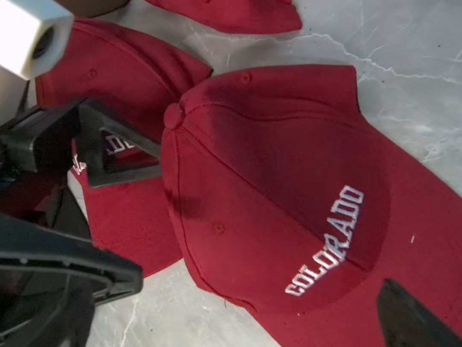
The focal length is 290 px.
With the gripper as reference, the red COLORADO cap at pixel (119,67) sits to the left.
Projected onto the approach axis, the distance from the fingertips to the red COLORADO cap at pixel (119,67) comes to 18.6 cm.
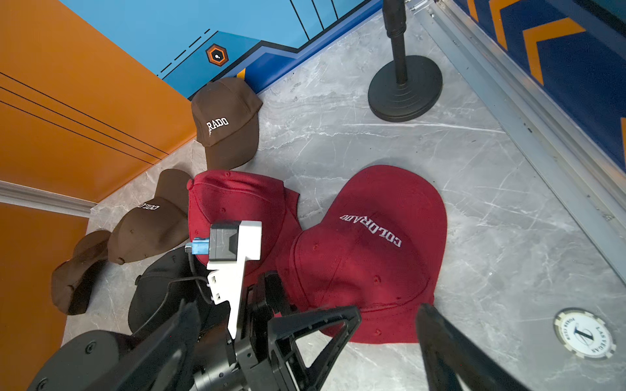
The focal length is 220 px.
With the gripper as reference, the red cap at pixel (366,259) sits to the right.
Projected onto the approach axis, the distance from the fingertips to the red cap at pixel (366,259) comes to 10.9 cm.
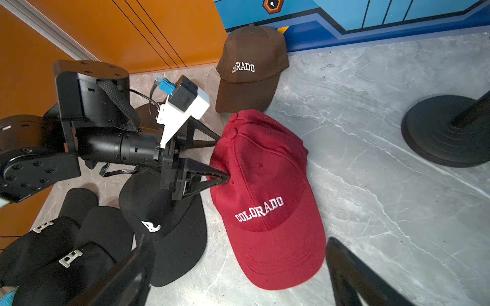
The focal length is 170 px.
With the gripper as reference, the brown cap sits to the right.
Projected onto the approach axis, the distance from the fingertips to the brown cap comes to 37.6 cm.
